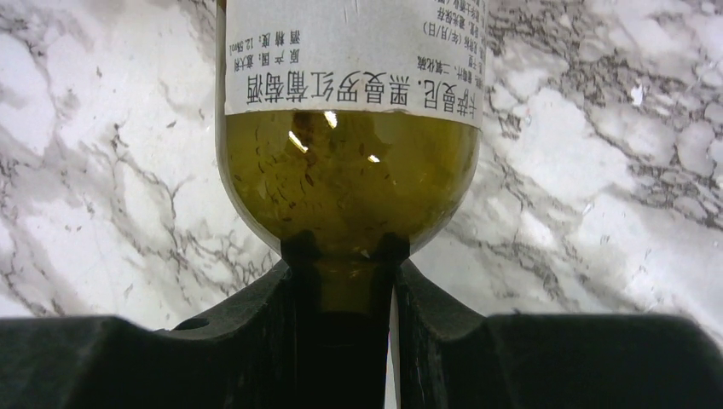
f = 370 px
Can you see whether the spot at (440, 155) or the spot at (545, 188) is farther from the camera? spot at (545, 188)
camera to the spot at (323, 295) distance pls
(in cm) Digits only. 9.7
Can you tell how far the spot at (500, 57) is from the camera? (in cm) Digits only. 18.1
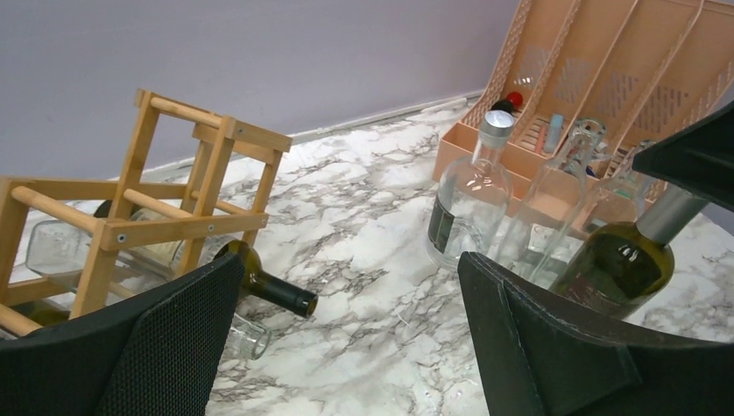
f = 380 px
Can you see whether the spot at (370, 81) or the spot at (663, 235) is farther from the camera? spot at (370, 81)
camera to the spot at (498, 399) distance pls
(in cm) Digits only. 10.9
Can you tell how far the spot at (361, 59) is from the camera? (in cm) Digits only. 71.3
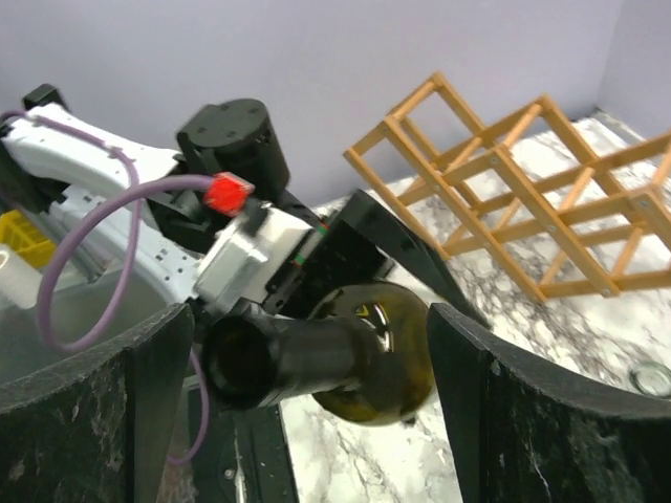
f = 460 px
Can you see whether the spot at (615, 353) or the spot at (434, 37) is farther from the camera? spot at (434, 37)
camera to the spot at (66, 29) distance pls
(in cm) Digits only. 59.5
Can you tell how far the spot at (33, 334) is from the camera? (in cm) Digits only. 77.7
